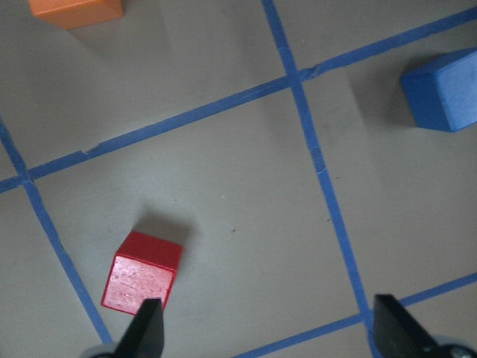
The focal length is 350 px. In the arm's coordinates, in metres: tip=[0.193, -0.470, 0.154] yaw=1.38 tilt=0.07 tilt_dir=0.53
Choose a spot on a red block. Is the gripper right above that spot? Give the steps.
Red block: at (144, 266)
Spot straight below the gripper: (245, 214)
Offset right in the image ≈ -0.083 m
Offset up in the image ≈ -0.026 m
Image right, in the arm's axes = (cos(yaw), sin(yaw)) = (cos(1.38), sin(1.38)) = (0.190, 0.982)
Image up, in the arm's axes = (-sin(yaw), cos(yaw)) = (-0.982, 0.190)
Move = offset right · image right + offset up · image up = -0.083 · (0.190, 0.982) + (-0.026) · (-0.982, 0.190) = (0.010, -0.086) m
Target = tip + move = (0.193, -0.470) + (0.010, -0.086) = (0.203, -0.556) m
Distance to move = √(0.010² + (-0.086)²) = 0.087 m
Lined up (within 0.02 m)? 0.087 ≥ 0.02, so no
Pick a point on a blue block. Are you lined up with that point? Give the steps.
Blue block: at (441, 87)
Spot straight below the gripper: (245, 214)
Offset right in the image ≈ 0.142 m
Offset up in the image ≈ 0.105 m
Image right, in the arm's axes = (cos(yaw), sin(yaw)) = (cos(1.38), sin(1.38)) = (0.190, 0.982)
Image up, in the arm's axes = (-sin(yaw), cos(yaw)) = (-0.982, 0.190)
Move = offset right · image right + offset up · image up = 0.142 · (0.190, 0.982) + 0.105 · (-0.982, 0.190) = (-0.076, 0.159) m
Target = tip + move = (0.193, -0.470) + (-0.076, 0.159) = (0.117, -0.311) m
Distance to move = √((-0.076)² + 0.159²) = 0.176 m
Lined up (within 0.02 m)? 0.176 ≥ 0.02, so no
